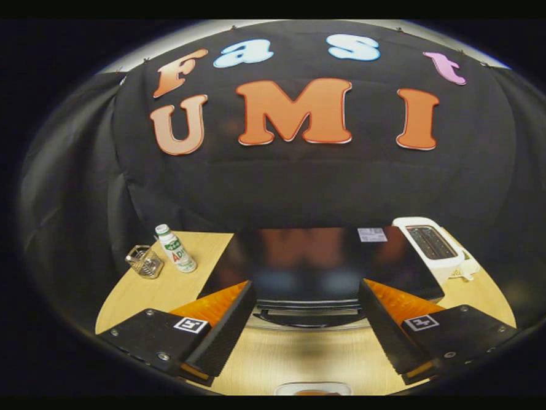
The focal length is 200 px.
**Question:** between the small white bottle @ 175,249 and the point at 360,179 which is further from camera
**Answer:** the point at 360,179

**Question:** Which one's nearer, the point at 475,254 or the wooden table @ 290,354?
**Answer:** the wooden table @ 290,354

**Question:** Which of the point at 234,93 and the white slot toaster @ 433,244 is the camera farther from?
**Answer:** the point at 234,93

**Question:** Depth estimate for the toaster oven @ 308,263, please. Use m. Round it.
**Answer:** around 0.31m

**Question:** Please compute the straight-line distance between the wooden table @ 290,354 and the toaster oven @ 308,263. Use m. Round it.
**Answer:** around 0.23m

